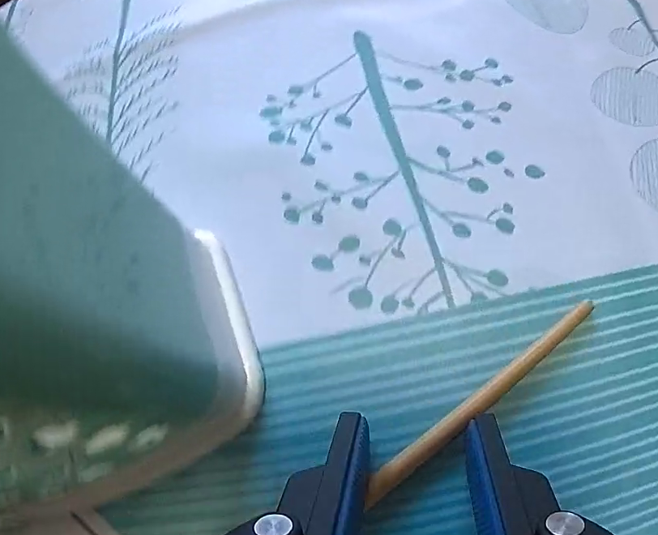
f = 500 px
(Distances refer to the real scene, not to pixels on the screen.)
What distance is there between the point at 382,425 and the point at 110,37? No need to be exact.

18 cm

Tell me if the point at 143,518 is beyond 4.9 cm from the camera. (Y/N)

Y

If I drew a straight line from the point at 166,523 to the point at 520,375, how long would it be? No need to be exact.

10 cm

The point at 272,481: more than 20 cm from the lens or not? (Y/N)

N

Say the depth of the point at 166,523. No need to be exact.

11 cm

what depth is the point at 382,425 at
No need to be exact.

11 cm

